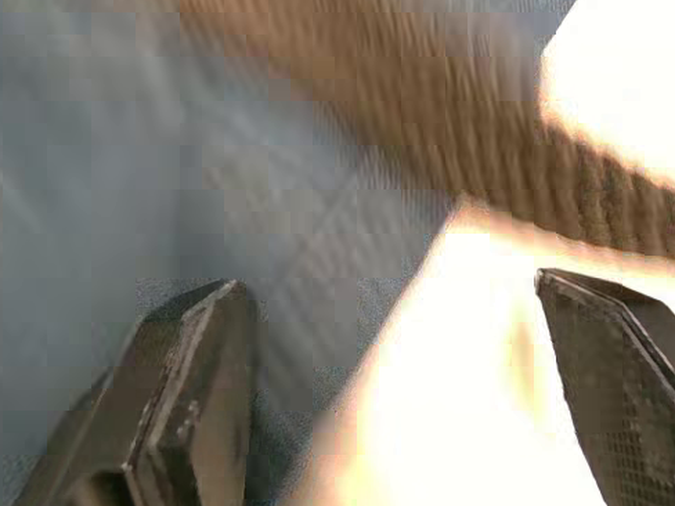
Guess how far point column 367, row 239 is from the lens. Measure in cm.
10.7 cm
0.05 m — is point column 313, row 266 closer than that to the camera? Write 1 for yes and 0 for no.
0
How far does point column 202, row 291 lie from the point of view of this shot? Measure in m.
0.084 m
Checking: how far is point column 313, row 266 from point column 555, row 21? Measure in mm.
81 mm
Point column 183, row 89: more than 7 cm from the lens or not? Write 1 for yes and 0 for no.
1
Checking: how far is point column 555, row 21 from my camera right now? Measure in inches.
4.8 in
